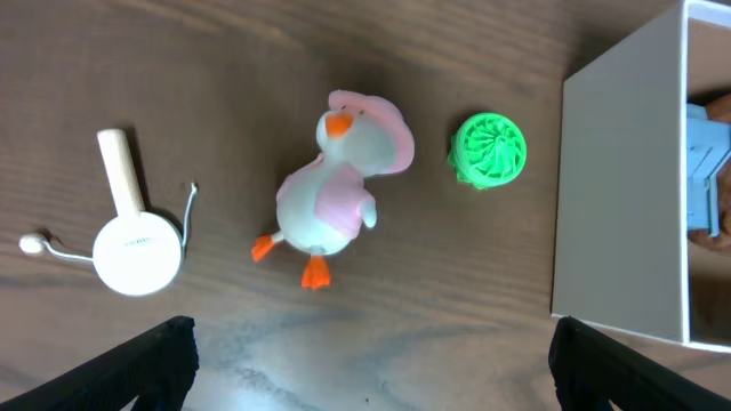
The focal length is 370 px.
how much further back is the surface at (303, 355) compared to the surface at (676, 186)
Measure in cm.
By about 5.6 cm.
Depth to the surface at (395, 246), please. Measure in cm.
Roughly 26.2 cm.
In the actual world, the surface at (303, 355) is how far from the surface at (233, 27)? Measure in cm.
Somewhere around 23.4 cm.
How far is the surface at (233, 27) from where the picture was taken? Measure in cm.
Maybe 26.6 cm.
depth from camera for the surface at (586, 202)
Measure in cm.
Estimated at 25.3 cm.
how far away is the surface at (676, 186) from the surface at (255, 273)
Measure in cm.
Around 24.4 cm, point to point.
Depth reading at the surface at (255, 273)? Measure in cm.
Depth: 24.5 cm.
